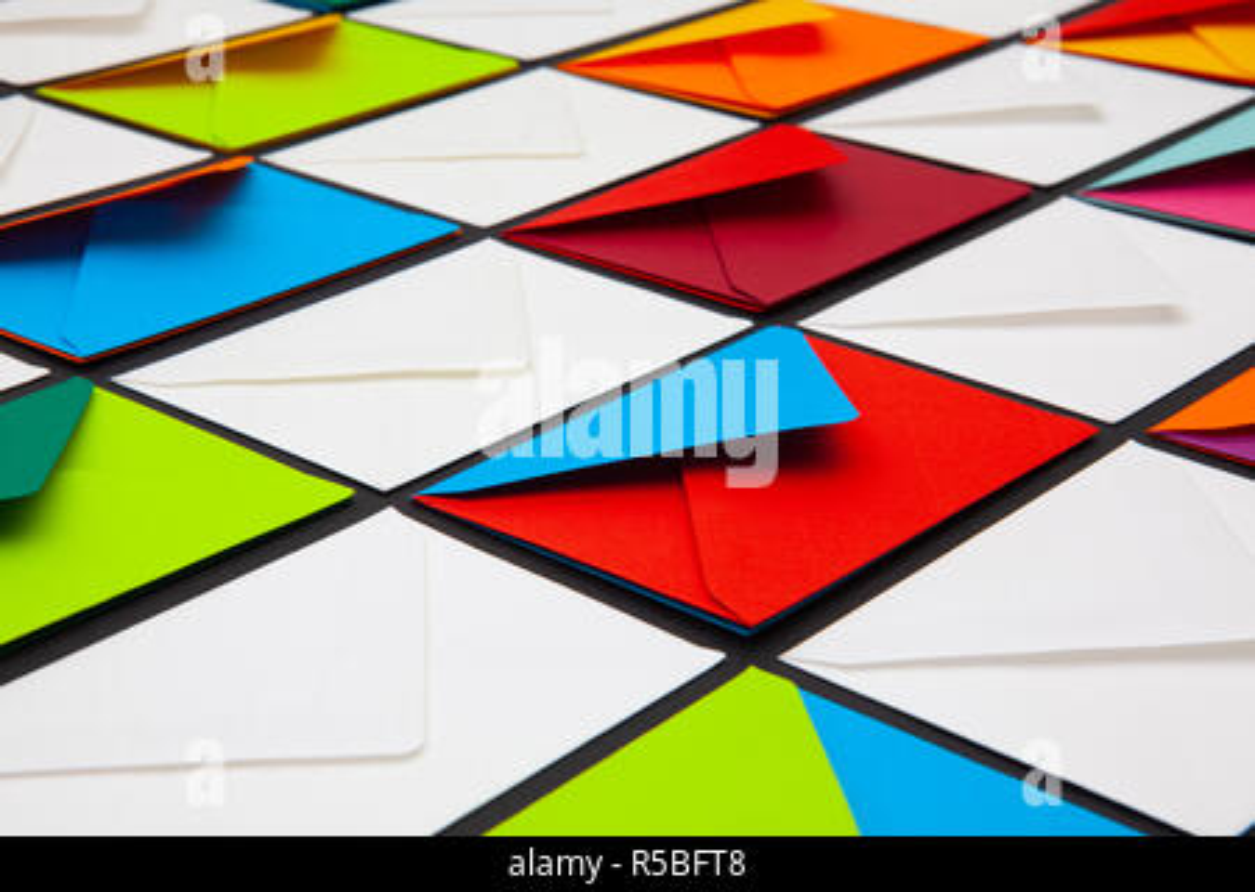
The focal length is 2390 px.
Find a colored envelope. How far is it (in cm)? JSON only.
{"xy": [754, 475], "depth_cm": 66.8}
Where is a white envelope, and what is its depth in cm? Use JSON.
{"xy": [433, 360], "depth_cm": 73.4}
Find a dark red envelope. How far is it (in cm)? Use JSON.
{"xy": [765, 216], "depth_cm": 83.2}
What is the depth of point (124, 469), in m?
0.673
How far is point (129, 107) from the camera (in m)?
0.940
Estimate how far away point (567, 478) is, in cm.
66.7
